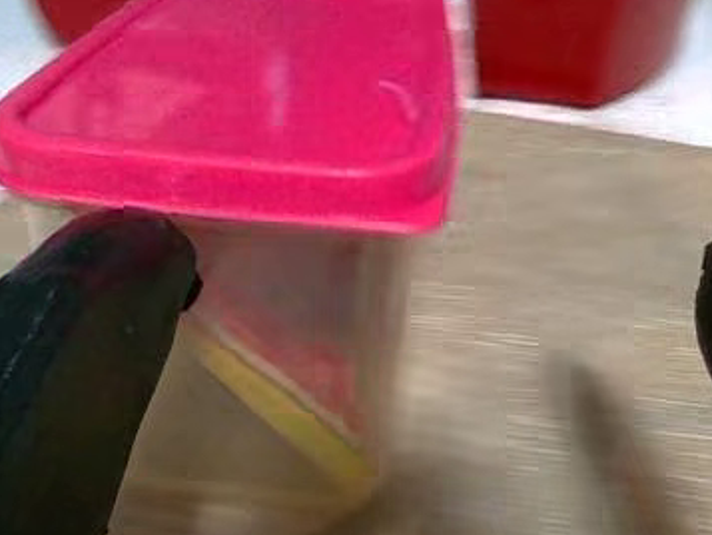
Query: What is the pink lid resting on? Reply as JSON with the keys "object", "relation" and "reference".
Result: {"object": "pink lid", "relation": "on", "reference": "clear plastic container"}
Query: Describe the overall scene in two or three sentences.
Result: A clear plastic container with a bright pink lid is close to the camera, with something red and yellow visible in its lower part. Dark gripper fingers show at the left and right edges, above a blurry tan surface. Red objects sit on a white area in the background.
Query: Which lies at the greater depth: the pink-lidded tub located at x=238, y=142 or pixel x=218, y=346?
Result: pixel x=218, y=346
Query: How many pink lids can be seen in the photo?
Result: One
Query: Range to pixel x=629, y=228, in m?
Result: 0.212 metres
